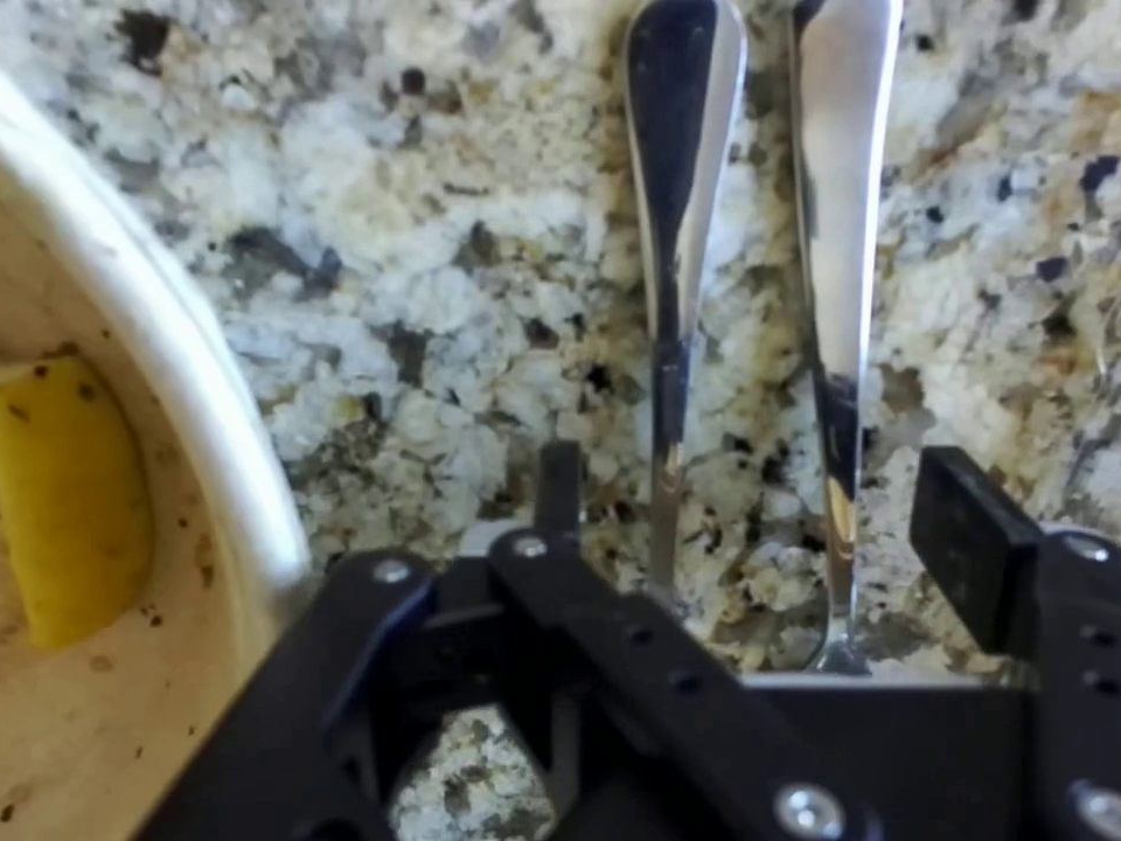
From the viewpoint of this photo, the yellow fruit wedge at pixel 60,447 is 15.5 centimetres away.
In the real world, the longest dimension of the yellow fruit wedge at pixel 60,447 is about 5.3 centimetres.
